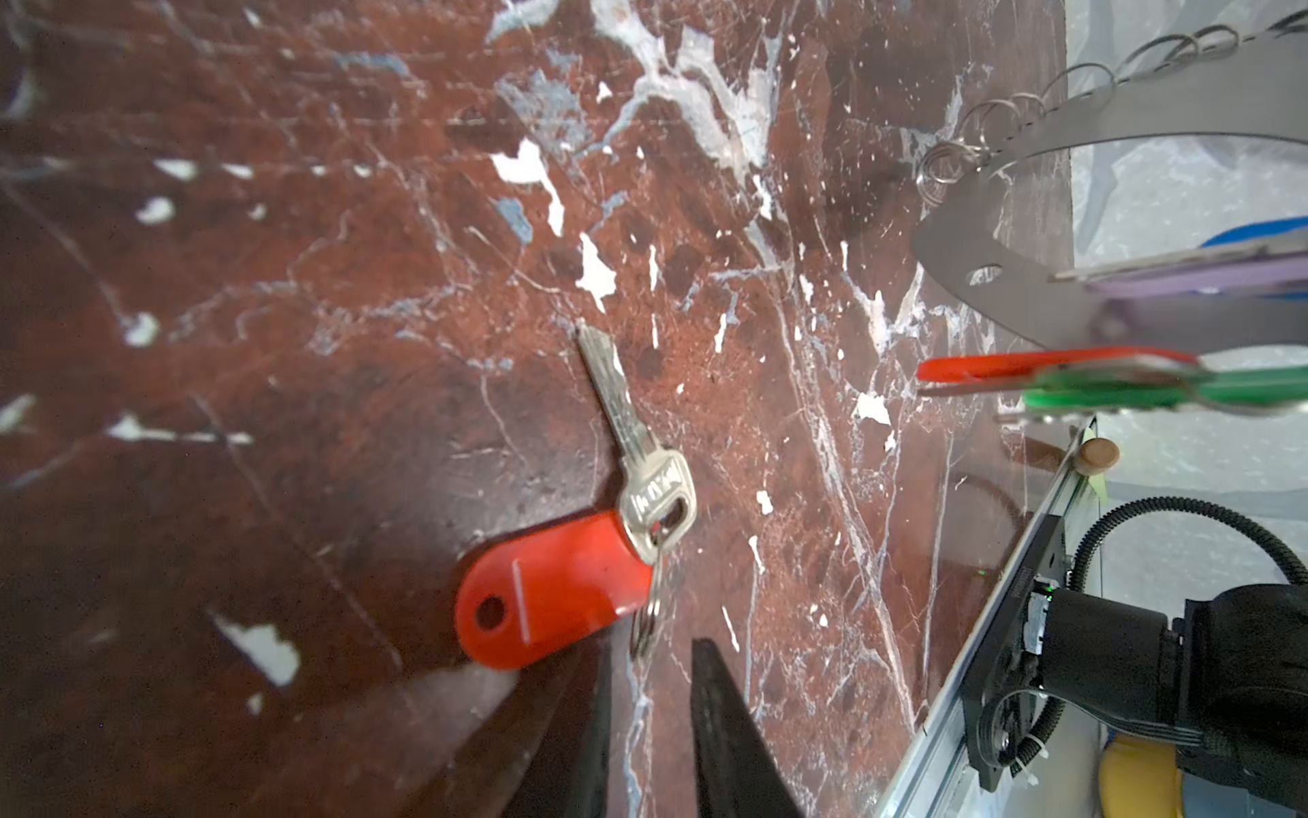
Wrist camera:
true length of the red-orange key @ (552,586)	3.6 cm.
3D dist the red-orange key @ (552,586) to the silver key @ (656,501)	2.9 cm.
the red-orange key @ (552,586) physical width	2.4 cm.
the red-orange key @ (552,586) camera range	9.2 cm.
